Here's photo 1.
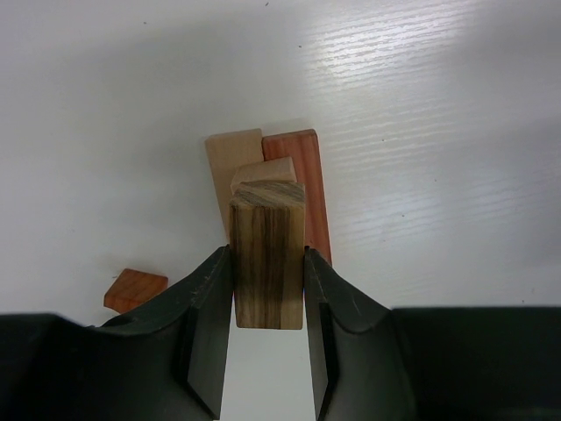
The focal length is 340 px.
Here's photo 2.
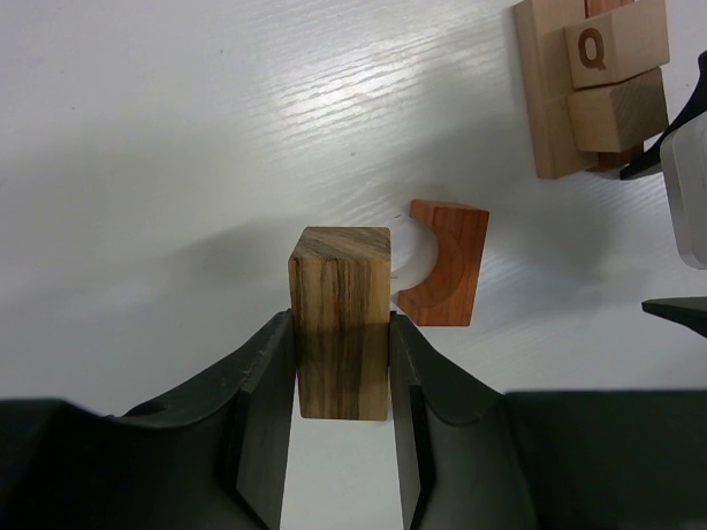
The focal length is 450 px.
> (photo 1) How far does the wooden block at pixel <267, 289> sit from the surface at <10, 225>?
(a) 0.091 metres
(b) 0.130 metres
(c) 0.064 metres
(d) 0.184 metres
(d)
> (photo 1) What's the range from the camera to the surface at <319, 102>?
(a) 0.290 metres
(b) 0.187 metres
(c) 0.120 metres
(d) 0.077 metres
(b)
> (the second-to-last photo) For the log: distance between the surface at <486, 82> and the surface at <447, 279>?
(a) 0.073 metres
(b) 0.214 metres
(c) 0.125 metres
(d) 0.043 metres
(c)
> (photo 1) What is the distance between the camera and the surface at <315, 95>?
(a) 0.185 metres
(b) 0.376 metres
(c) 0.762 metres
(a)
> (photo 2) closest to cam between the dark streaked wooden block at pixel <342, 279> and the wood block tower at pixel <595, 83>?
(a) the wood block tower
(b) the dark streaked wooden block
(b)
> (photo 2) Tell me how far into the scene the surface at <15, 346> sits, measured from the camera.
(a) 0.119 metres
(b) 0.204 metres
(b)
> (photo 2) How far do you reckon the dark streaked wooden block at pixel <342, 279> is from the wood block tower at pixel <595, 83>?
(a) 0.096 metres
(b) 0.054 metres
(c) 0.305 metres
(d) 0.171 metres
(d)
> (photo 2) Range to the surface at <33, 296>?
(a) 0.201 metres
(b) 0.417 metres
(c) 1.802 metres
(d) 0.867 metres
(a)
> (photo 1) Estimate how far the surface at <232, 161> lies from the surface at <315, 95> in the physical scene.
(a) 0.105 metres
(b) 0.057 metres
(b)
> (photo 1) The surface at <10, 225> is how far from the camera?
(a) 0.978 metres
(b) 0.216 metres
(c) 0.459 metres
(b)
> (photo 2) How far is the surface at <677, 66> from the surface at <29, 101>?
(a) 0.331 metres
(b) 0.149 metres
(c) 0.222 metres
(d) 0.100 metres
(a)
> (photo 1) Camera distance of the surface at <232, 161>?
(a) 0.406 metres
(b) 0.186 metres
(b)
